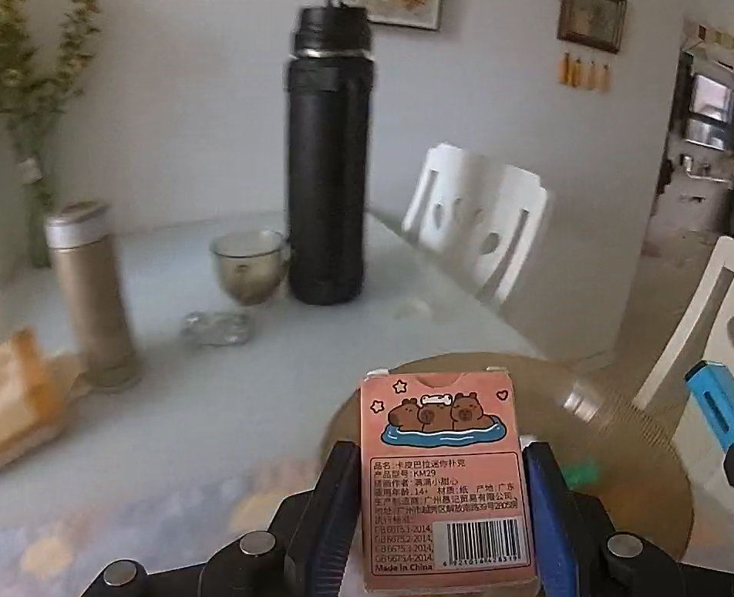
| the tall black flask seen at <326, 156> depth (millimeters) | 542 |
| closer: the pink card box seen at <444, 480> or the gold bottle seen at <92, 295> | pink card box |
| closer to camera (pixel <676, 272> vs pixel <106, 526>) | pixel <106, 526> |
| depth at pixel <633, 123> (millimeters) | 1298 |
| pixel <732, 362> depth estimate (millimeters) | 549 |
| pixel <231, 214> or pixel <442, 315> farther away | pixel <231, 214> |
